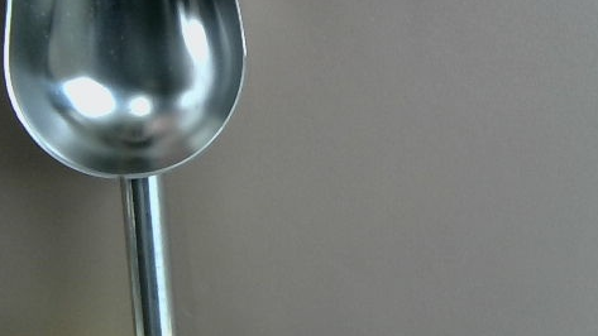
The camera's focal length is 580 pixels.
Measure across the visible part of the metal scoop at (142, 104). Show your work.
True size: about 8.8 cm
Endpoints: (10, 94), (231, 111)
Apparent size = sqrt((231 - 10)^2 + (111 - 94)^2) = 222 px
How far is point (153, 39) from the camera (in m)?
0.264
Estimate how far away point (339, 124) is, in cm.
29.4
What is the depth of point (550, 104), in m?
0.298
